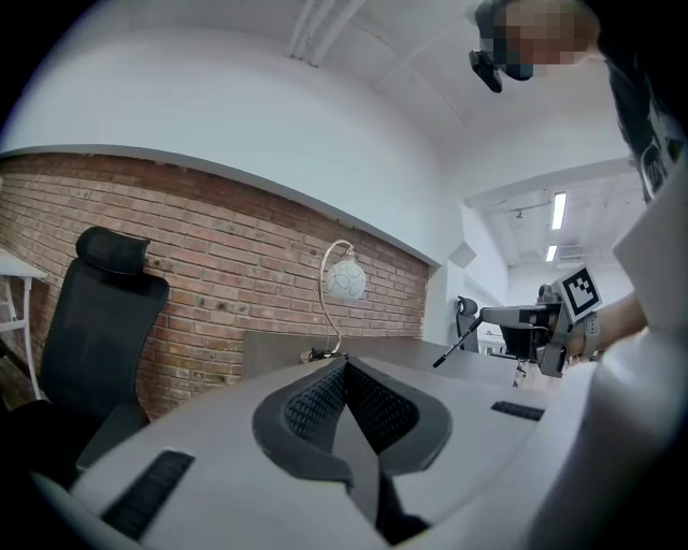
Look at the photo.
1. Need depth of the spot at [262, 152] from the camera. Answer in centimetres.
approx. 62 centimeters
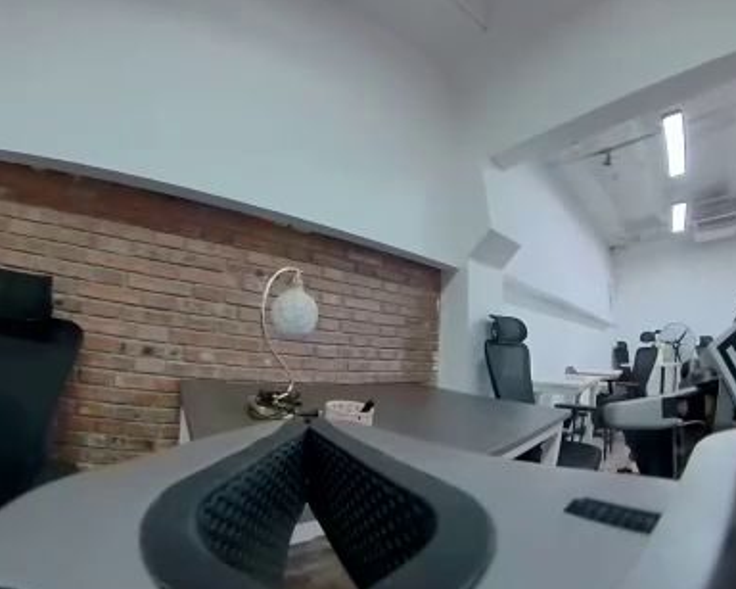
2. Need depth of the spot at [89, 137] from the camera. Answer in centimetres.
approx. 61 centimeters
